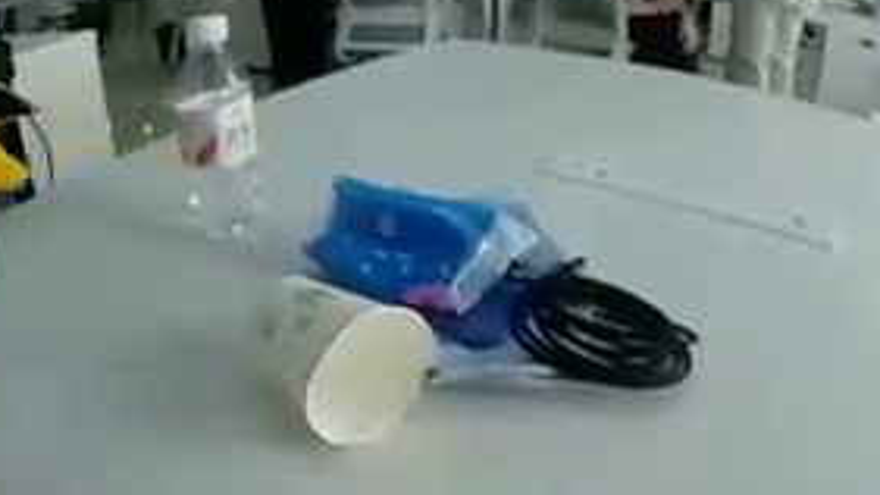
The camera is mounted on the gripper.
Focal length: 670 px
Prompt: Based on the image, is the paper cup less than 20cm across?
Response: yes

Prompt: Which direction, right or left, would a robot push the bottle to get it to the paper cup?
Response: right

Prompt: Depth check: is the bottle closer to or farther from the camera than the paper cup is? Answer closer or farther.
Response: farther

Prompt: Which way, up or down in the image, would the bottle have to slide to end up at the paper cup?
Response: down

